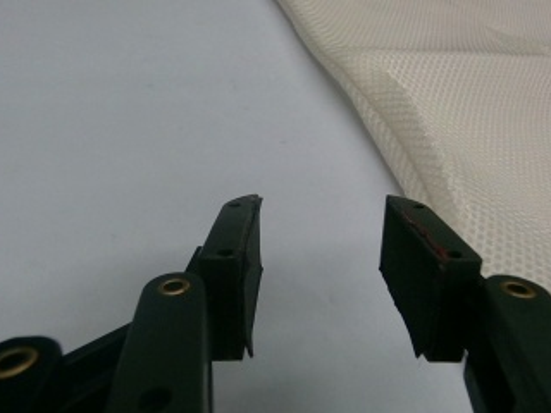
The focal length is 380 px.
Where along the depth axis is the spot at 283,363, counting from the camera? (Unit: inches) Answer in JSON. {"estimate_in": 5}
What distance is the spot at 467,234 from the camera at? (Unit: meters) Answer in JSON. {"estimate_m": 0.16}
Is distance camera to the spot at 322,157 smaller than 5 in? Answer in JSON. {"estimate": false}
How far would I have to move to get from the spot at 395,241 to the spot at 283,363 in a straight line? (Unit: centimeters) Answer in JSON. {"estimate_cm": 6}
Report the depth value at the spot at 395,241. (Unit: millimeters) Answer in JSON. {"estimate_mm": 94}
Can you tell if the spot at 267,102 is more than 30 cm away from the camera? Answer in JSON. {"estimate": false}
